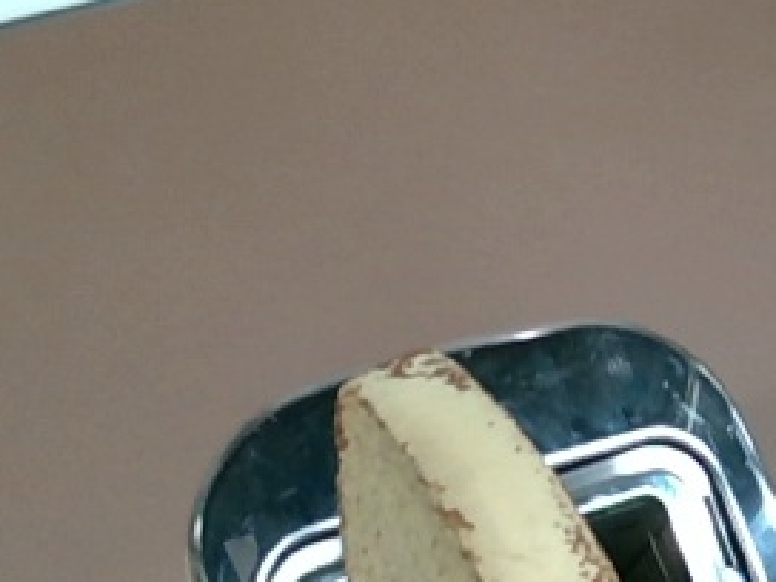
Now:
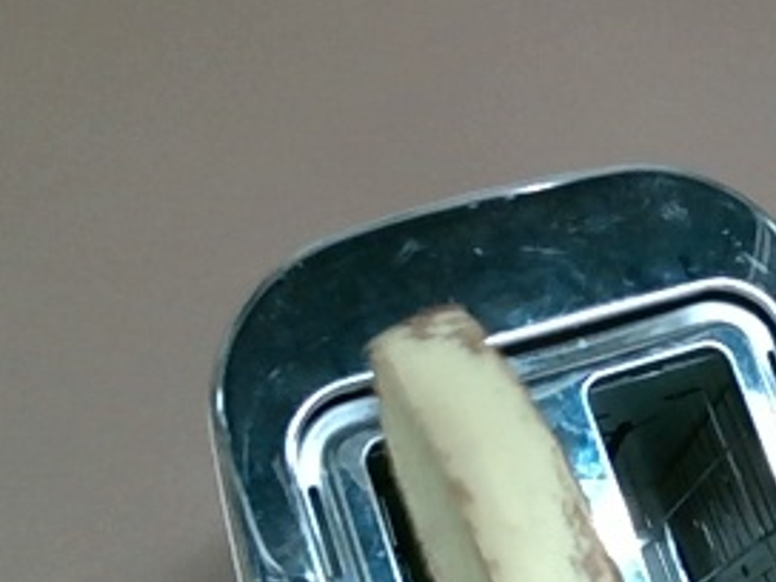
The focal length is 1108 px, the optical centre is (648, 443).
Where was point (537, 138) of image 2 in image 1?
[505, 247]
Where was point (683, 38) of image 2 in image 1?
[645, 151]
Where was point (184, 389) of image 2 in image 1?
[164, 490]
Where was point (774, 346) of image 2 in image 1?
[709, 491]
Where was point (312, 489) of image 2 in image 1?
out of view
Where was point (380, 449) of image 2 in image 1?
out of view
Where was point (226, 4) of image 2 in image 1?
[212, 118]
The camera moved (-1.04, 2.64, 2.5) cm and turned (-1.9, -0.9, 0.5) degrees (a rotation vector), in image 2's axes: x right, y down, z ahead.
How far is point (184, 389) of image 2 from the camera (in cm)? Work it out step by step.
In image 1: (164, 490)
Lens distortion: small
Corrected for the turn = (164, 490) rotated by (1.9, 0.9, -0.5) degrees = (185, 457)
Disparity in y = 457 - 389 = 68 px
Pixels from centre = 457 - 443 = 14 px
Depth = (focal length × move down - pixels from centre × move ahead) / disparity = (1108 × 2.64 - 14 × 2.5) / 68 = (2925.12 - 35) / 68 = 2890.12 / 68 = 42.5 cm
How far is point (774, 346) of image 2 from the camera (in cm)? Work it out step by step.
In image 1: (709, 491)
Lens distortion: small
Corrected for the turn = (709, 491) rotated by (1.9, 0.9, -0.5) degrees = (727, 454)
Disparity in y = 454 - 346 = 108 px
Pixels from centre = 454 - 443 = 11 px
Depth = (focal length × move down - pixels from centre × move ahead) / disparity = (1108 × 2.64 - 11 × 2.5) / 108 = (2925.12 - 27.5) / 108 = 2897.62 / 108 = 26.8 cm
